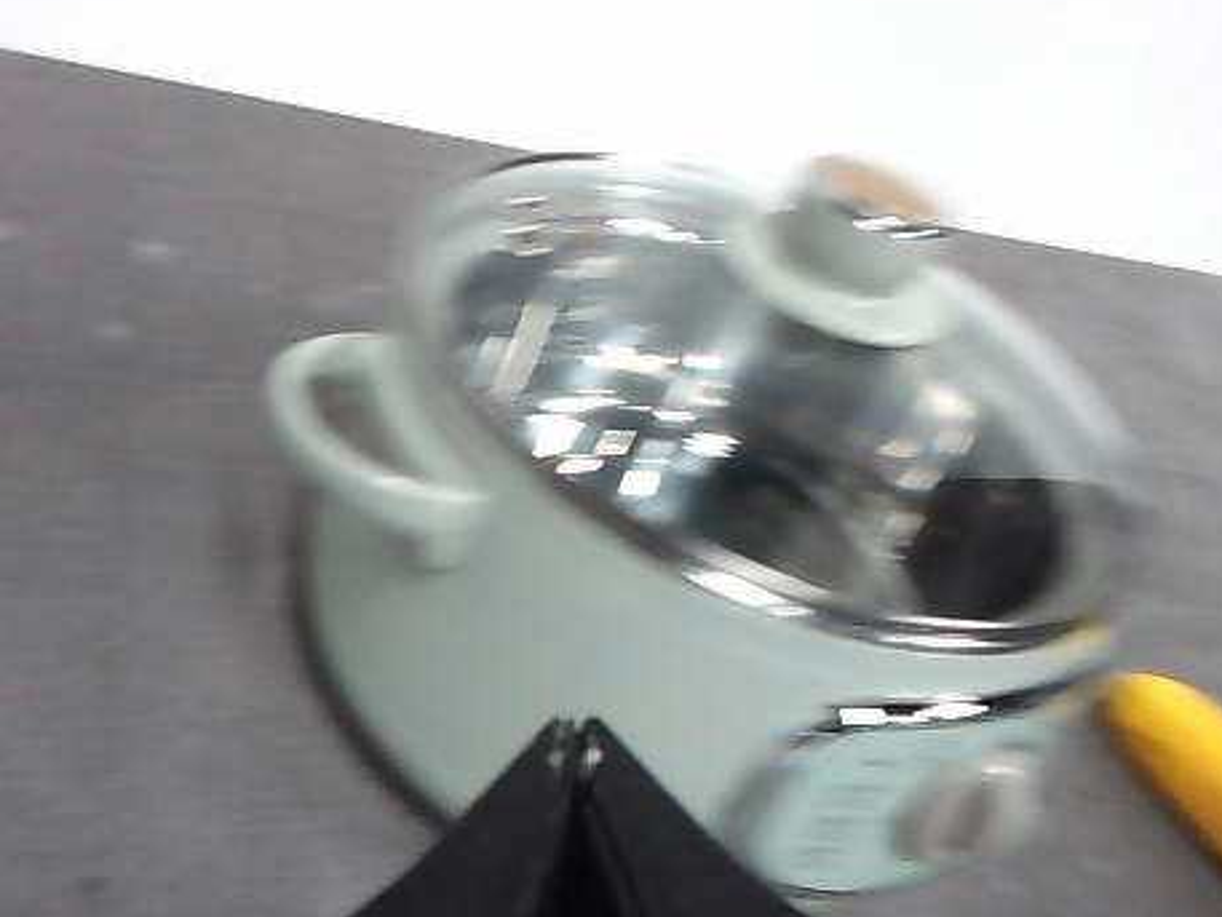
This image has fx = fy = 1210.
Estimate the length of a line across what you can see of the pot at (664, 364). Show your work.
True size ≈ 23.2 cm
Edges: (269, 402), (1117, 592)
Apparent size = sqrt((1117 - 269)^2 + (592 - 402)^2) = 869 px
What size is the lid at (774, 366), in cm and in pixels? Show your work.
True size ≈ 22.8 cm
Edges: (488, 174), (1111, 593)
Apparent size = sqrt((1111 - 488)^2 + (593 - 174)^2) = 751 px
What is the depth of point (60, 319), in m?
0.492
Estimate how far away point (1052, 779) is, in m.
0.477
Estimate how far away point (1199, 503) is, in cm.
70.2
